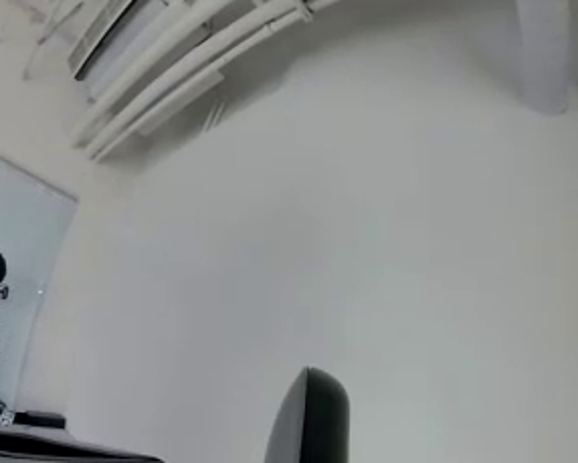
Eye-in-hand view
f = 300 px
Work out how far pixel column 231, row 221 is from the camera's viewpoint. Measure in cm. About 130 cm from the camera.
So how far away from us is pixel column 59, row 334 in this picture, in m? It's about 1.85 m away.
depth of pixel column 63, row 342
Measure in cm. Roughly 184 cm.
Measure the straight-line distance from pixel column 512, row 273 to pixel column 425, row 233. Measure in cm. That's roughly 24 cm.
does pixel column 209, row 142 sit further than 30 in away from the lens yes
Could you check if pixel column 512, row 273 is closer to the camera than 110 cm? yes
